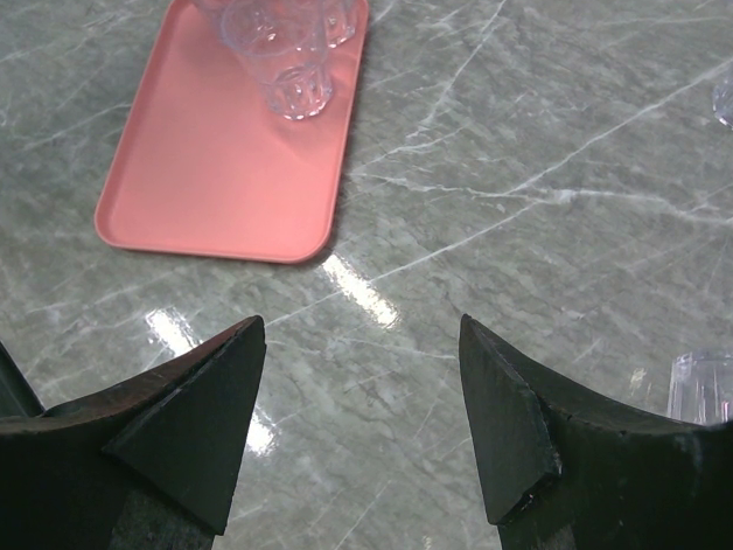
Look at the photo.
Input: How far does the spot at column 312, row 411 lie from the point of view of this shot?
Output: 354 millimetres
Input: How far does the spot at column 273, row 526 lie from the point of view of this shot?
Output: 332 millimetres
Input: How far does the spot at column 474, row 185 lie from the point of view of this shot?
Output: 399 millimetres
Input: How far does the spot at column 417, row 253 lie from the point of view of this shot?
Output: 385 millimetres
